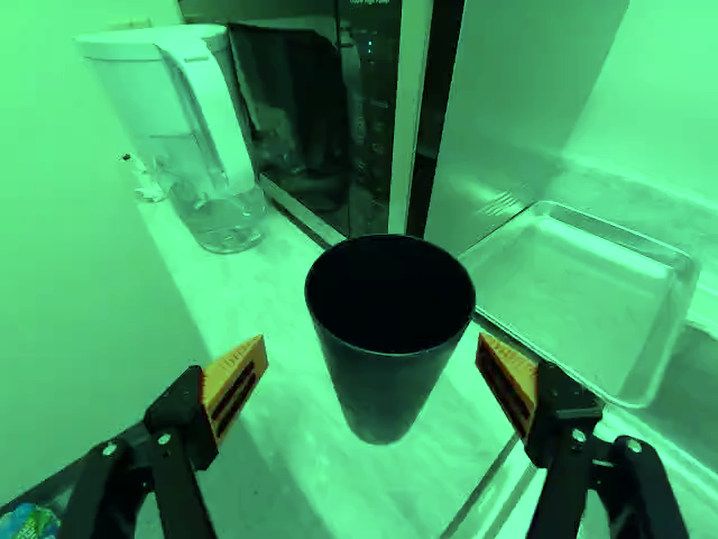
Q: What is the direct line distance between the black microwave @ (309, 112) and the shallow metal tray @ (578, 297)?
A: 15.8 inches
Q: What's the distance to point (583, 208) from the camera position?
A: 18.5 inches
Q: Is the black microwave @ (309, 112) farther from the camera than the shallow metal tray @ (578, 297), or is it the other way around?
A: the shallow metal tray
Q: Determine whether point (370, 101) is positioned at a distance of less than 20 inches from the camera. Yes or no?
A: yes
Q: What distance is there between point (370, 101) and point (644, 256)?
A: 18.9 inches
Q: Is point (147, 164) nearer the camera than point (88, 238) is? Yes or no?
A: yes
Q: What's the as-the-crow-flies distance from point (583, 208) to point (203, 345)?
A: 24.8 inches
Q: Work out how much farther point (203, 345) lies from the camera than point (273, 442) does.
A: 2.9 inches
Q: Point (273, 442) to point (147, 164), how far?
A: 13.9 inches
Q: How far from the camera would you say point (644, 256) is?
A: 16.0 inches
